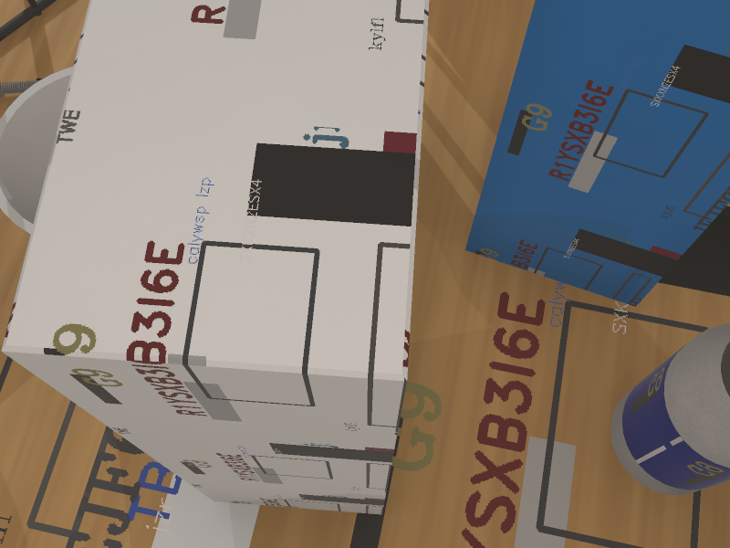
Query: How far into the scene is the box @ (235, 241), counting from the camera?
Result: The camera is 13.0 cm from the box @ (235, 241).
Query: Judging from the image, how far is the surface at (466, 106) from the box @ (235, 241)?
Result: I get 25.3 cm.
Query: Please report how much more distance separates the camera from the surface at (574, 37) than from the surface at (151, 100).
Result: 6.5 cm farther.
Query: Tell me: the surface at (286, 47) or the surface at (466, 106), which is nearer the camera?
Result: The surface at (286, 47) is closer to the camera.
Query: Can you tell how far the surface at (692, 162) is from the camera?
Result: Somewhere near 23.3 cm.
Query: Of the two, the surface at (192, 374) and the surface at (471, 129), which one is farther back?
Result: The surface at (471, 129) sits farther back.
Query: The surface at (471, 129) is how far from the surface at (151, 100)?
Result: My estimate is 23.8 cm.
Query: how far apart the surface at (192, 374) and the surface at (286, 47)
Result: Close to 5.9 cm.
